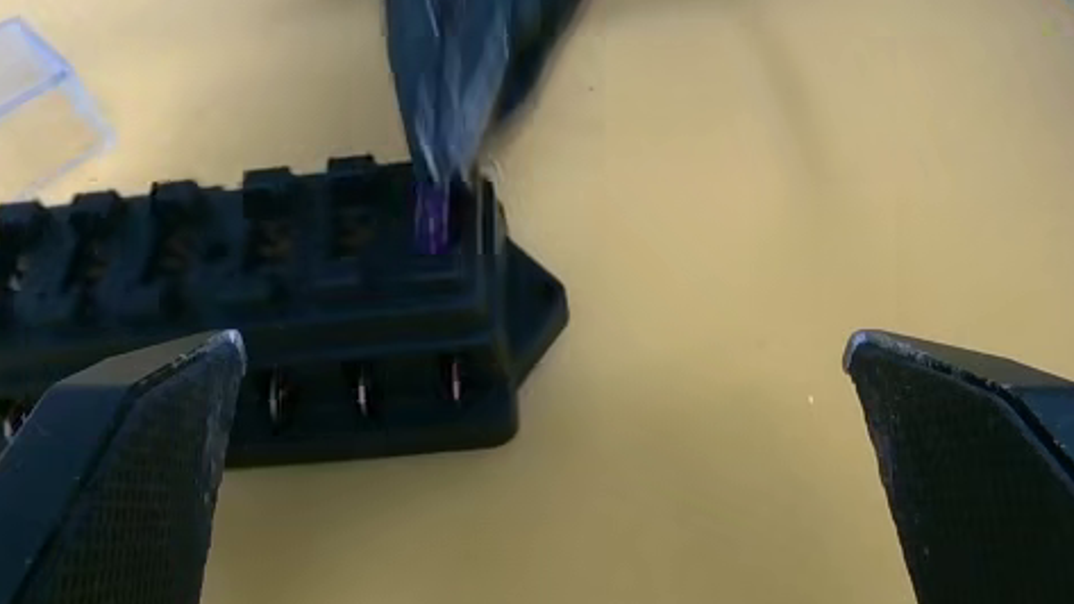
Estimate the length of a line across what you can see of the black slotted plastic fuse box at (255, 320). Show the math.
Real span ≈ 4.9 cm
Edges: (243, 181), (269, 464)
Span in pixels = √((269 − 243)² + (464 − 181)²) = 284 px
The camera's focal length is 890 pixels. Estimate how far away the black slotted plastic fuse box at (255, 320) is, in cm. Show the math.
Distance = focal length × real span ÷ span in pixels = 890 × 4.9 ÷ 284 = 15.4 cm
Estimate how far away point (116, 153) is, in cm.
21.8
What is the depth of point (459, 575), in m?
0.135
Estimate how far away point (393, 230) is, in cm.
14.7
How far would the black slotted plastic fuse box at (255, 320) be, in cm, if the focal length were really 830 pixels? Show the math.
Distance = focal length × real span ÷ span in pixels = 830 × 4.9 ÷ 284 = 14.3 cm
